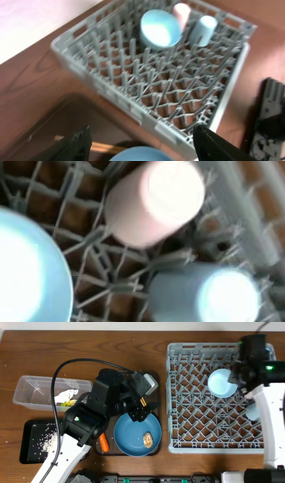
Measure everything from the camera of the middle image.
Point x=7, y=187 vs point x=248, y=262: is the first one nearer the camera? True or false? Answer: true
Has point x=246, y=169 got more than 200 mm of space between it and the camera? True or false? Answer: true
How far from the camera would you say point x=82, y=232 is? Answer: Estimated at 339 mm.
Does point x=277, y=297 fall at a range of less than 800 mm from the camera? True or false? Answer: true
